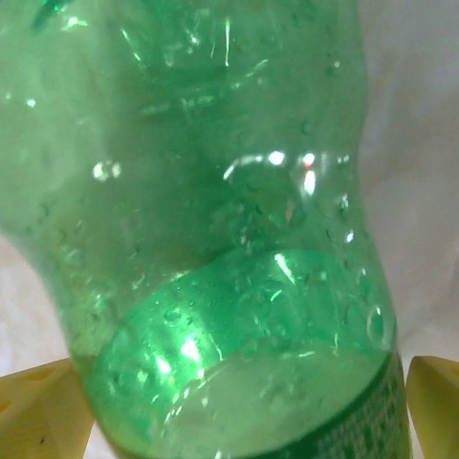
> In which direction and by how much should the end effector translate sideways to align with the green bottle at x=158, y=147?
0.9 in to the left.
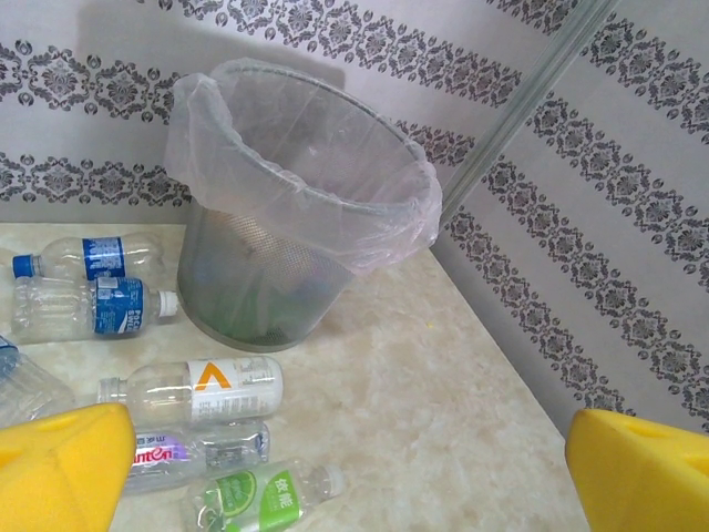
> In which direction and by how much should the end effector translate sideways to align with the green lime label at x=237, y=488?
4.1 in to the left.
